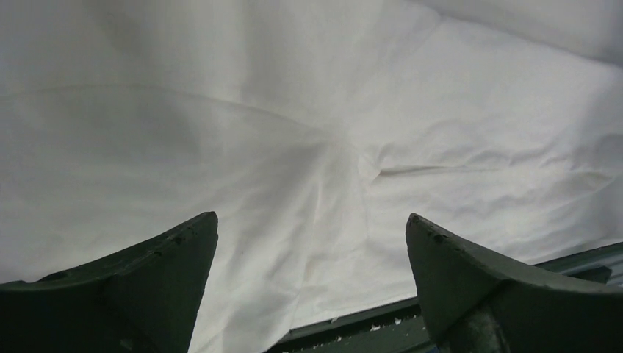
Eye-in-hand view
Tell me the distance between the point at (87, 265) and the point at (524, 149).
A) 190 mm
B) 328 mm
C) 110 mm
B) 328 mm
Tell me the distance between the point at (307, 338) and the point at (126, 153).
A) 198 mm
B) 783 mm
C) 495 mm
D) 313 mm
A) 198 mm
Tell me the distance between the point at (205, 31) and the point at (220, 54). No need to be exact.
12 mm
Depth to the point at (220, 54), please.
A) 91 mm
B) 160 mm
B) 160 mm
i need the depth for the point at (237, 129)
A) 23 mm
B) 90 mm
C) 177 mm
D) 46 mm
C) 177 mm
